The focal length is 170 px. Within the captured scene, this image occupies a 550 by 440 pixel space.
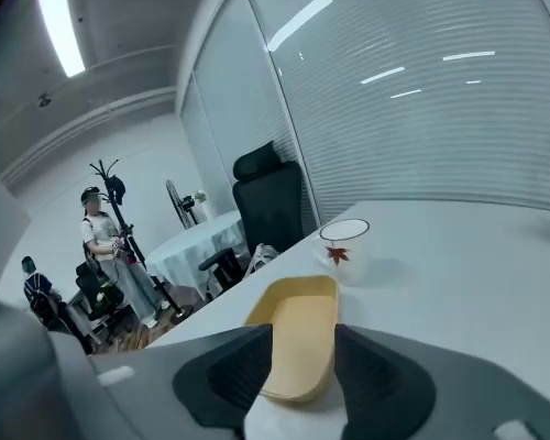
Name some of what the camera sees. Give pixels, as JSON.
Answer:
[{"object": "person", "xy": [100, 237]}]

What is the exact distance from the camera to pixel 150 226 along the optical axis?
233.3cm

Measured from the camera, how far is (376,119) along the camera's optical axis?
19.66 inches

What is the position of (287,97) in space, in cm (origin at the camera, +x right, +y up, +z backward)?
(4.5, 63.1, -77.0)

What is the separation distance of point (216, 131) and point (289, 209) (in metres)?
1.23

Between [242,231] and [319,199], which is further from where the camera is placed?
[242,231]

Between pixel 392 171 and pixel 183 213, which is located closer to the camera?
pixel 392 171

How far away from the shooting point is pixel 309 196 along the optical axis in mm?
930

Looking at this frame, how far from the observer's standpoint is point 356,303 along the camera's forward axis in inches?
8.01

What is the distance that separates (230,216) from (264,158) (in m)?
0.81

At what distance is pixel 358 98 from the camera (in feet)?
1.70

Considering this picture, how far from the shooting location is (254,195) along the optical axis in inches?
42.59

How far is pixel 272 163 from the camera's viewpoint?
0.95 metres

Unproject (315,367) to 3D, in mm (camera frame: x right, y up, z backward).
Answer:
(39, -163, -137)

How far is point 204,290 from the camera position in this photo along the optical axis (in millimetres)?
1064

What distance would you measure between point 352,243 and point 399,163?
505 millimetres

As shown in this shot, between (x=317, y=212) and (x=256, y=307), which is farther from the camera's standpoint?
(x=317, y=212)

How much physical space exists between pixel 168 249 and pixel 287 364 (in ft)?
4.58
